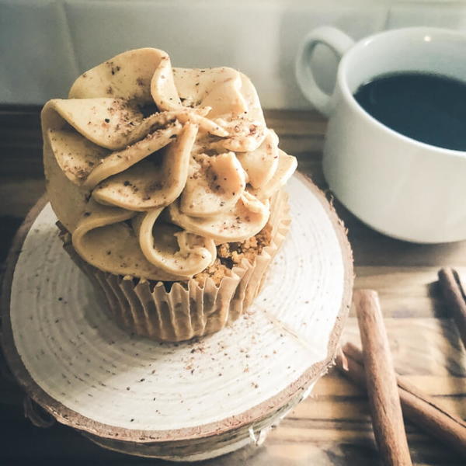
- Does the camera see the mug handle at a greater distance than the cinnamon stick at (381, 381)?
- Yes
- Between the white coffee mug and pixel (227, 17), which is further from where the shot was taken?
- Pixel (227, 17) is further away.
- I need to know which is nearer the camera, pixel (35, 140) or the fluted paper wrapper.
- Going with the fluted paper wrapper.
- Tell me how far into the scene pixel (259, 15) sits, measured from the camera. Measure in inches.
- 12.9 inches or so.
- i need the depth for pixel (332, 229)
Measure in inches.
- 11.7 inches.
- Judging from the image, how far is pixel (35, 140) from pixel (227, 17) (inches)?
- Around 4.2 inches, point to point.
